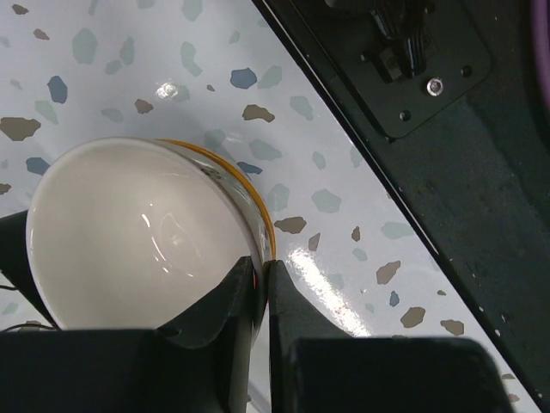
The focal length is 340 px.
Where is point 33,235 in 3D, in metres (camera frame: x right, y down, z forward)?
(-0.112, 0.012, 0.150)

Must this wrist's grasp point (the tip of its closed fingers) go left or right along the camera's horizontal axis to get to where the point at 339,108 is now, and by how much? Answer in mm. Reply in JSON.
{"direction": "right", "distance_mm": 44}

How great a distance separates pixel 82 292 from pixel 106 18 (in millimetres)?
156

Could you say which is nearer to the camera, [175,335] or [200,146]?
[175,335]

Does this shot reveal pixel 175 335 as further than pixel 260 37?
No

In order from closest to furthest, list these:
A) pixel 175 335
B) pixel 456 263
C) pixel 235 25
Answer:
pixel 175 335, pixel 235 25, pixel 456 263

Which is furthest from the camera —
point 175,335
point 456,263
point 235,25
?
point 456,263

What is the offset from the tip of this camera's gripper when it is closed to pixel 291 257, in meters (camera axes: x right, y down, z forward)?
(0.016, 0.008, 0.080)

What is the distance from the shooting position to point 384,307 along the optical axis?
0.236 m

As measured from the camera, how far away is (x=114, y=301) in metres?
0.181

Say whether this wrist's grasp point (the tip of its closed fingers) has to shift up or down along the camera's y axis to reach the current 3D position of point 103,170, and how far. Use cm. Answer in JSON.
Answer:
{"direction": "up", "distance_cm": 4.2}

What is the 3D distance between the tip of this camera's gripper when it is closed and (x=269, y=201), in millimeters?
76

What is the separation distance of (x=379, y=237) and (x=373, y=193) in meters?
0.031

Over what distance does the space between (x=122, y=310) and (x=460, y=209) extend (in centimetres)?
21.2

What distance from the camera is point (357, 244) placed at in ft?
0.737

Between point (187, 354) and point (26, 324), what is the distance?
0.273 m

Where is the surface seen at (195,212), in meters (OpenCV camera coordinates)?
(-0.047, 0.002, 0.185)

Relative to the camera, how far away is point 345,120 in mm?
204

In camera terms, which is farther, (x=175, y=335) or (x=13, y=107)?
(x=13, y=107)

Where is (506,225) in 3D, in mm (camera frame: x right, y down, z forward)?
(147, 11, 215)

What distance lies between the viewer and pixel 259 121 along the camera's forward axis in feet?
0.675

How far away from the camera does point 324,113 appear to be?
204 millimetres

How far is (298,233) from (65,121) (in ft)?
0.538

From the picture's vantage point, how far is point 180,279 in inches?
7.71

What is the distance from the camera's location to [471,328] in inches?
9.41

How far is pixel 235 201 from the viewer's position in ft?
0.448

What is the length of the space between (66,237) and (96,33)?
122 millimetres
